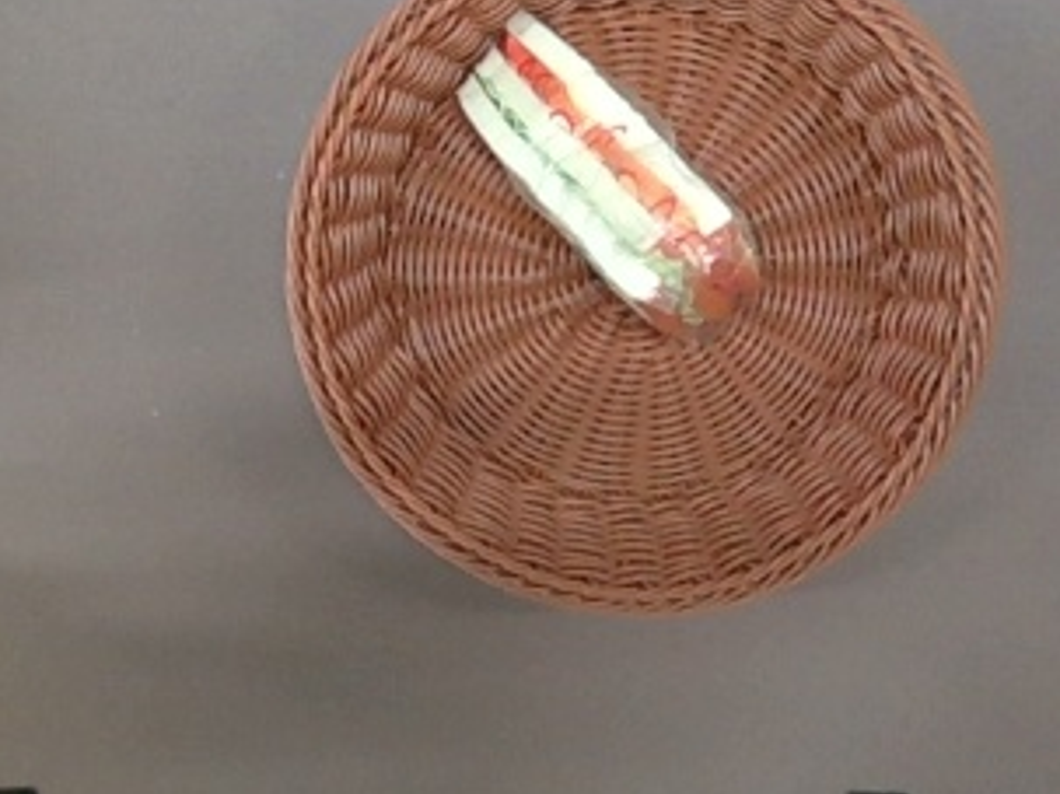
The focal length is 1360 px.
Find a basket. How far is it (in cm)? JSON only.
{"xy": [477, 431], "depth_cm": 61.3}
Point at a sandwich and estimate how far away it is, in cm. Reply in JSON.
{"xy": [613, 176], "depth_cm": 49.7}
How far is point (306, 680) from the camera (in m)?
0.65
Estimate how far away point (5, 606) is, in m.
0.65
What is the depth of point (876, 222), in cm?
59.0
